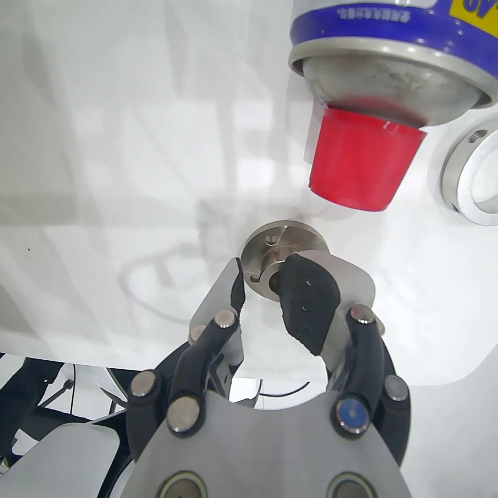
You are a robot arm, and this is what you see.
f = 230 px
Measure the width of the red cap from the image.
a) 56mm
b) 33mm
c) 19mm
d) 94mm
b
